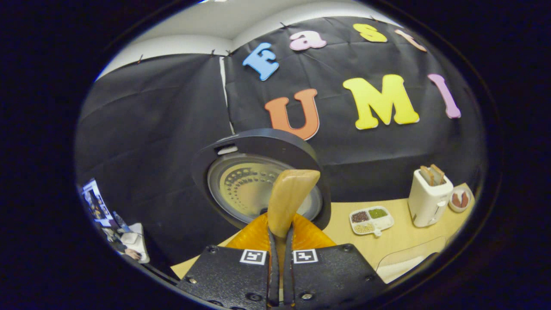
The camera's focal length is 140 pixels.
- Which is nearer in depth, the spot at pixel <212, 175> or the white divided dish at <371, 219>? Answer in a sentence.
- Checking the spot at pixel <212, 175> against the white divided dish at <371, 219>, the one with less depth is the spot at pixel <212, 175>.
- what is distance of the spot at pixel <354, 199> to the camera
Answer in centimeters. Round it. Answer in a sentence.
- The distance from the camera to the spot at pixel <354, 199> is 61cm.
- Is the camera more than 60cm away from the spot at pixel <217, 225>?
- yes
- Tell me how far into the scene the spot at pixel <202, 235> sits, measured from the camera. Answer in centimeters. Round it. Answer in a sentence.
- The range from the camera to the spot at pixel <202, 235> is 83cm.
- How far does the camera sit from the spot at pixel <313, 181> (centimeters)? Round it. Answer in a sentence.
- The spot at pixel <313, 181> appears at a camera distance of 9cm.
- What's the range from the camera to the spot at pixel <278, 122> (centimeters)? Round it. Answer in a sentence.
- The distance from the camera to the spot at pixel <278, 122> is 74cm.
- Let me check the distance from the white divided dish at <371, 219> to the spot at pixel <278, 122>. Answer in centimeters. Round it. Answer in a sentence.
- Between the white divided dish at <371, 219> and the spot at pixel <278, 122>, the distance is 69cm.
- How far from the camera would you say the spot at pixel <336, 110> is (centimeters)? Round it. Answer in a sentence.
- The distance from the camera to the spot at pixel <336, 110> is 59cm.
